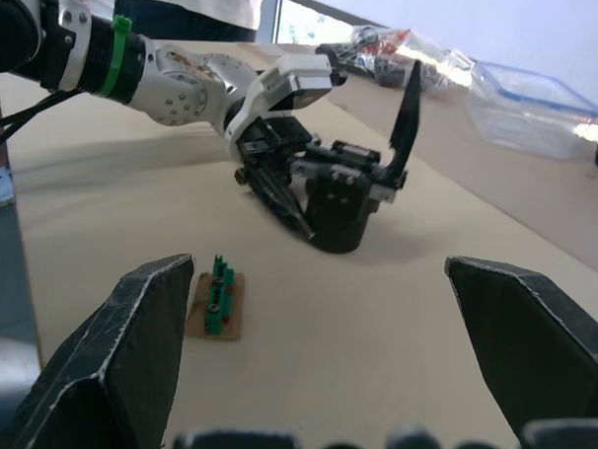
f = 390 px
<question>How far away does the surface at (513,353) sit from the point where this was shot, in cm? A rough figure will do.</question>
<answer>8 centimetres.</answer>
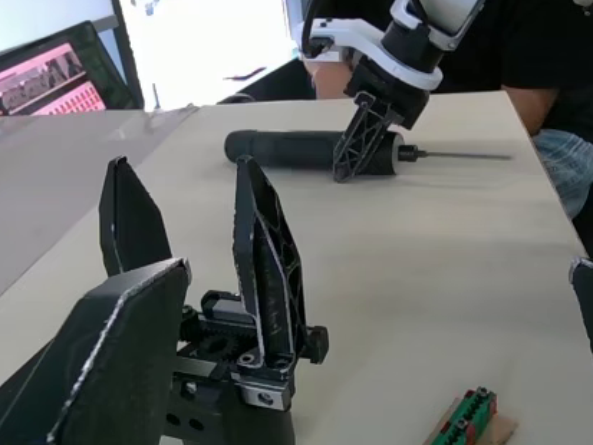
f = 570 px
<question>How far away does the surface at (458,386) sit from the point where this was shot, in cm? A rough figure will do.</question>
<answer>27 centimetres.</answer>
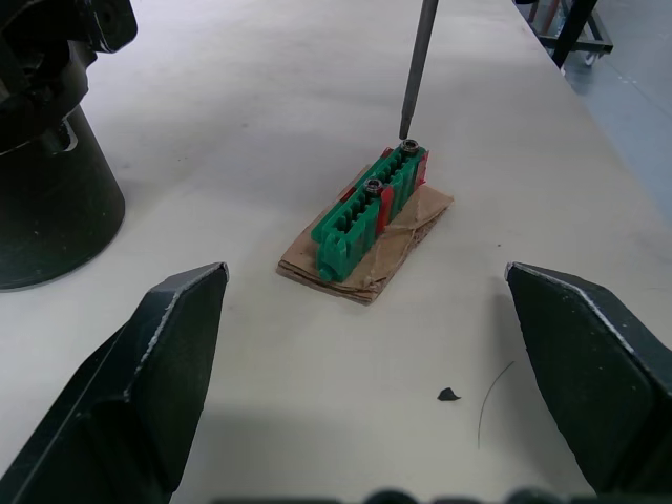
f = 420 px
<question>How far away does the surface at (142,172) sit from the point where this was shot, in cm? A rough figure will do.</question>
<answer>14 centimetres.</answer>
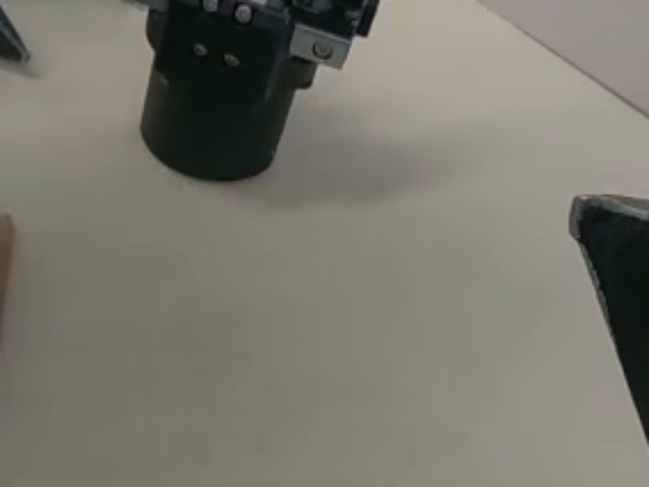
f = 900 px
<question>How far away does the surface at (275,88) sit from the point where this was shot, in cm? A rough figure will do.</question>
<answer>27 centimetres.</answer>
